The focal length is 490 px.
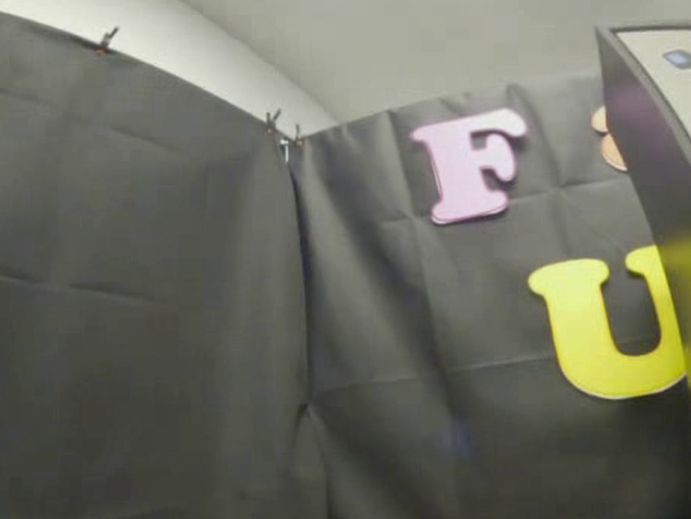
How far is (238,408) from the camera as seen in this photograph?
34.76 inches

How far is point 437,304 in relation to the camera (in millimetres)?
1090

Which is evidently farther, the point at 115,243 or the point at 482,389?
the point at 482,389

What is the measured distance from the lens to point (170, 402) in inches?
29.62

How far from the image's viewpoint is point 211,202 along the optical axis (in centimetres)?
108.9

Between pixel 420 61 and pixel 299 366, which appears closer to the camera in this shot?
pixel 299 366

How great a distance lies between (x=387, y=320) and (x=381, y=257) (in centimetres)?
18.7

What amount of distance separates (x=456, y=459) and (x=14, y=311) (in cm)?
90.1

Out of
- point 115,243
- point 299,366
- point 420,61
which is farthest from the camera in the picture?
point 420,61

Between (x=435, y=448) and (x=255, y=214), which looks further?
(x=255, y=214)

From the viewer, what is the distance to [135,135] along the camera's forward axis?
0.949 m

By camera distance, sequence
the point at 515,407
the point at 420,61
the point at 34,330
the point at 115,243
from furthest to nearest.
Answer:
1. the point at 420,61
2. the point at 515,407
3. the point at 115,243
4. the point at 34,330

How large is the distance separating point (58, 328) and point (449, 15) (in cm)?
254.1

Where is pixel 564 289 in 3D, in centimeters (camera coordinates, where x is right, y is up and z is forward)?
(47.2, -5.1, 97.4)

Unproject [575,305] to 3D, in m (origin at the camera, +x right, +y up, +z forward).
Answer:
(0.488, -0.088, 0.947)

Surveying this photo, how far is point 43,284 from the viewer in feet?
2.088

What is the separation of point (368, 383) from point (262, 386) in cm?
24.9

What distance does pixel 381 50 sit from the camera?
261.7cm

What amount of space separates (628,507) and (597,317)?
449 millimetres

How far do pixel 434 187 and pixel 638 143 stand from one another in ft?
2.020

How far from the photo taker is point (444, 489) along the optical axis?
0.912 meters

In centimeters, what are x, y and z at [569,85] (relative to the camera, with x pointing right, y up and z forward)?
(61.9, 59.6, 119.8)

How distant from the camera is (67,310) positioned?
0.657m
